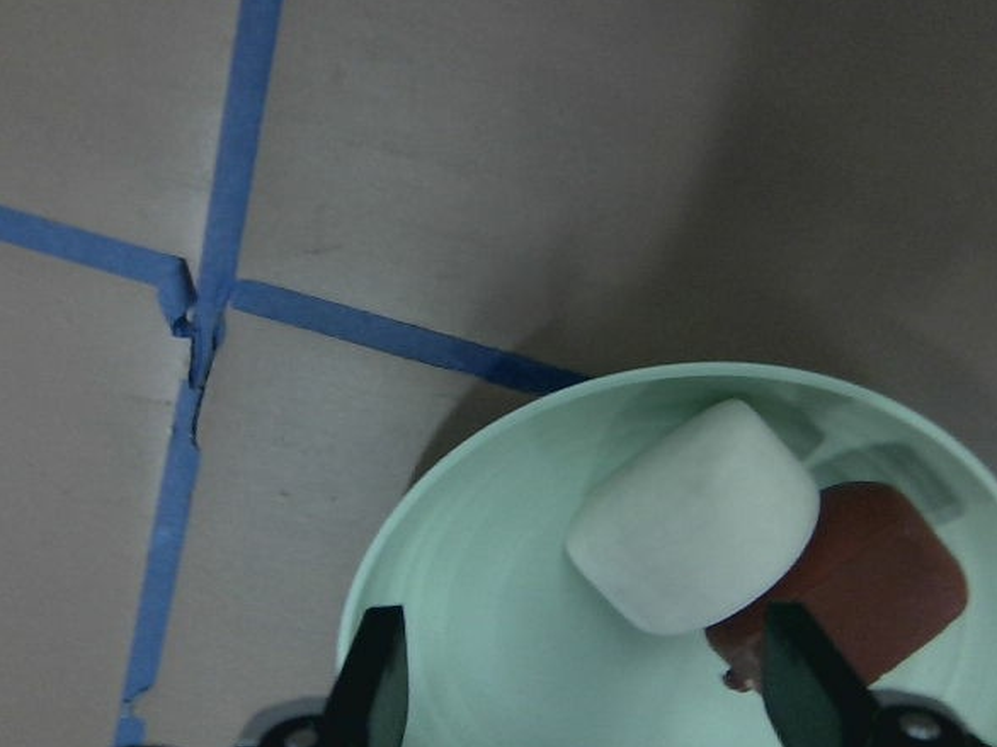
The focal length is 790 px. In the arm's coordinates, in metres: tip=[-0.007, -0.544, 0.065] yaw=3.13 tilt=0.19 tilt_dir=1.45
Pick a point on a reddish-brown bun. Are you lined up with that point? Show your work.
Reddish-brown bun: at (882, 584)
Where the gripper would land: (571, 513)
Offset right in the picture ≈ 0.075 m
Offset up in the picture ≈ -0.009 m
Picture right, in the arm's axes = (cos(yaw), sin(yaw)) = (cos(3.13), sin(3.13)) = (-1.000, 0.012)
Picture up, in the arm's axes = (-sin(yaw), cos(yaw)) = (-0.012, -1.000)
Move = offset right × picture right + offset up × picture up = 0.075 × (-1.000, 0.012) + (-0.009) × (-0.012, -1.000) = (-0.075, 0.010) m
Target = tip + move = (-0.007, -0.544) + (-0.075, 0.010) = (-0.082, -0.534) m
Length of the move = √((-0.075)² + 0.010²) = 0.076 m
Lined up (within 0.02 m)? 0.076 ≥ 0.02, so no
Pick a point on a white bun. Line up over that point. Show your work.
White bun: at (695, 514)
Where the gripper would land: (571, 513)
Offset right in the picture ≈ 0.030 m
Offset up in the picture ≈ 0.008 m
Picture right, in the arm's axes = (cos(yaw), sin(yaw)) = (cos(3.13), sin(3.13)) = (-1.000, 0.012)
Picture up, in the arm's axes = (-sin(yaw), cos(yaw)) = (-0.012, -1.000)
Move = offset right × picture right + offset up × picture up = 0.030 × (-1.000, 0.012) + 0.008 × (-0.012, -1.000) = (-0.030, -0.008) m
Target = tip + move = (-0.007, -0.544) + (-0.030, -0.008) = (-0.037, -0.552) m
Length of the move = √((-0.030)² + (-0.008)²) = 0.031 m
Lined up before moving (within 0.02 m)? 0.031 ≥ 0.02, so no
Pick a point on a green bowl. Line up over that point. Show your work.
Green bowl: at (455, 613)
Where the gripper would land: (571, 513)
Offset right in the picture ≈ -0.035 m
Offset up in the picture ≈ -0.040 m
Picture right, in the arm's axes = (cos(yaw), sin(yaw)) = (cos(3.13), sin(3.13)) = (-1.000, 0.012)
Picture up, in the arm's axes = (-sin(yaw), cos(yaw)) = (-0.012, -1.000)
Move = offset right × picture right + offset up × picture up = -0.035 × (-1.000, 0.012) + (-0.040) × (-0.012, -1.000) = (0.035, 0.040) m
Target = tip + move = (-0.007, -0.544) + (0.035, 0.040) = (0.028, -0.504) m
Length of the move = √(0.035² + 0.040²) = 0.053 m
Lined up before moving (within 0.02 m)? 0.053 ≥ 0.02, so no
